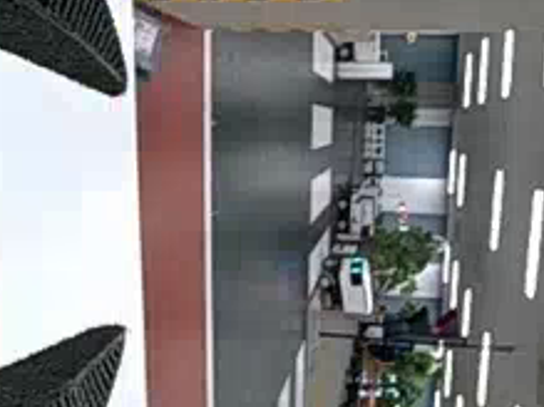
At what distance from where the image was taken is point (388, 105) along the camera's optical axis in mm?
13636

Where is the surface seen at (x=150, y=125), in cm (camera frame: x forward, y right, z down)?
(236.8, -51.1, -33.4)

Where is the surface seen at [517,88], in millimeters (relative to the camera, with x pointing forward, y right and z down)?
(7243, 3462, -1632)

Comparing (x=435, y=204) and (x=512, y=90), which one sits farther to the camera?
(x=435, y=204)

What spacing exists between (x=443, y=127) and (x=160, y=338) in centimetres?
1218.8

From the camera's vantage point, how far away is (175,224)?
2.666 metres

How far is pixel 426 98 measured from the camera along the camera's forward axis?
13.380m

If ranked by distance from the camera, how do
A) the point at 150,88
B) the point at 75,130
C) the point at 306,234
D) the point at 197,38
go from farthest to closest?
the point at 306,234
the point at 197,38
the point at 150,88
the point at 75,130

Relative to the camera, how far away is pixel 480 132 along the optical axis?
32.350ft

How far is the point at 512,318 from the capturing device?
22.220 ft

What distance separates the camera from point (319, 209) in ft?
23.510

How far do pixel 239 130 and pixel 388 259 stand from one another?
5796 millimetres

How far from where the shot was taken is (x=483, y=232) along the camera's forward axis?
9065 millimetres

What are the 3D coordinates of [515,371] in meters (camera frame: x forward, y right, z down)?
(6.462, 3.073, 2.121)

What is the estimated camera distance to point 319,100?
22.547ft

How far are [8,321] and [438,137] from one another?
13.989 metres

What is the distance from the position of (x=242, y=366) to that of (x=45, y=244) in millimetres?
3764

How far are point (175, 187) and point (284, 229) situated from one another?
259.5 cm

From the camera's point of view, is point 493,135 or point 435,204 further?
point 435,204

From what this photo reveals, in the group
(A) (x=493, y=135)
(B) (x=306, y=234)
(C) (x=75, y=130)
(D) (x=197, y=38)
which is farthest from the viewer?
(A) (x=493, y=135)

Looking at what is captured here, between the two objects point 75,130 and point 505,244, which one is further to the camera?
point 505,244

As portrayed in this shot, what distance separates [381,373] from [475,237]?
4.551 m

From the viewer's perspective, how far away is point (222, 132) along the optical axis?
3.301 m
